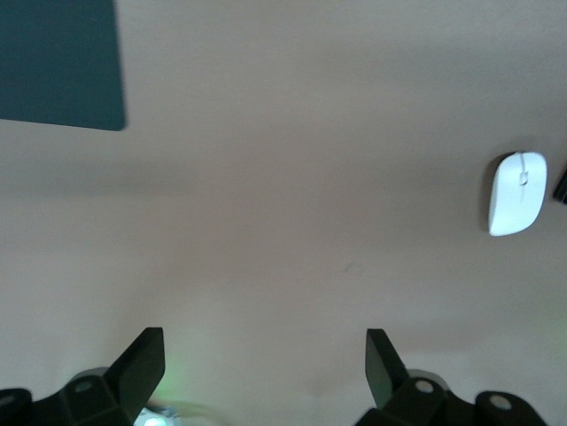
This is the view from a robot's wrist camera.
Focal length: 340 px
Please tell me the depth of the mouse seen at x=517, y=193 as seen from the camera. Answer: 0.402 m
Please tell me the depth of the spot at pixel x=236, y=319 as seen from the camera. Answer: 0.506 m
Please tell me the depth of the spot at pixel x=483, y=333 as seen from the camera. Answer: 0.553 m
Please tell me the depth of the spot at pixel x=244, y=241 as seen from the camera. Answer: 0.440 m
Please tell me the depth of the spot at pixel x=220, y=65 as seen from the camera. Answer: 0.336 m
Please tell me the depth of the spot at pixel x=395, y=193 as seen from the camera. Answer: 0.418 m
